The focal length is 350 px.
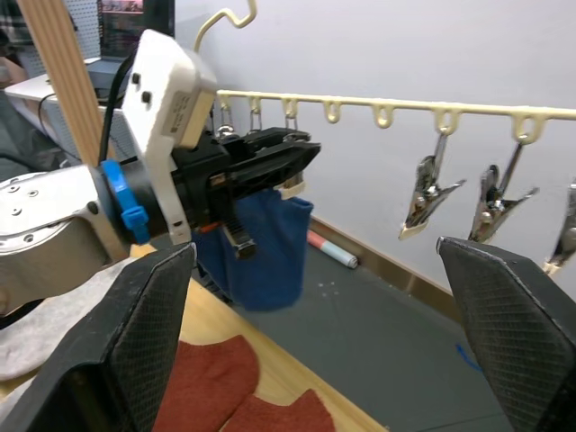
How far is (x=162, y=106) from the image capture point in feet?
0.501

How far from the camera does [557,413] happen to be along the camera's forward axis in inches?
2.42

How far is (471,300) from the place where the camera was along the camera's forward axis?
0.089 m

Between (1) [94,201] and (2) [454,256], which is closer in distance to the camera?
(2) [454,256]

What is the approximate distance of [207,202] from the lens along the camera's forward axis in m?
0.206

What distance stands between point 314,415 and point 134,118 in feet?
0.883

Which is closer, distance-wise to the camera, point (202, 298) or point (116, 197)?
point (116, 197)

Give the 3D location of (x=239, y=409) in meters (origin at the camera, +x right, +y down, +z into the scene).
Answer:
(-0.042, 0.171, 0.306)

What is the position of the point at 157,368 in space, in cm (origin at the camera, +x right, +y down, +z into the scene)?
(-2.8, 3.3, 7.5)

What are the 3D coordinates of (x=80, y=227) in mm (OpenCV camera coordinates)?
(-108, 7, 181)

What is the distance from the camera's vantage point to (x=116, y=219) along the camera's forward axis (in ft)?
0.637

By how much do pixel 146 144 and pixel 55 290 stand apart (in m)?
0.097

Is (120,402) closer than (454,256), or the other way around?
(120,402)

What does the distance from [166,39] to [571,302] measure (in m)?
0.163

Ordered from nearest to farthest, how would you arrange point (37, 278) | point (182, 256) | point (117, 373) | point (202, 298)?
1. point (117, 373)
2. point (182, 256)
3. point (37, 278)
4. point (202, 298)

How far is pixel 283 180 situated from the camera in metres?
0.235

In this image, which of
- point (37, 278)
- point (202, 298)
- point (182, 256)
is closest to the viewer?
point (182, 256)

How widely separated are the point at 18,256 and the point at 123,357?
0.144 m

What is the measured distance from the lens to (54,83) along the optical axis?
43.8 cm

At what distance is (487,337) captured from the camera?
0.266ft

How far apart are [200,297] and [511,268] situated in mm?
366

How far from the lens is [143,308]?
7.0cm
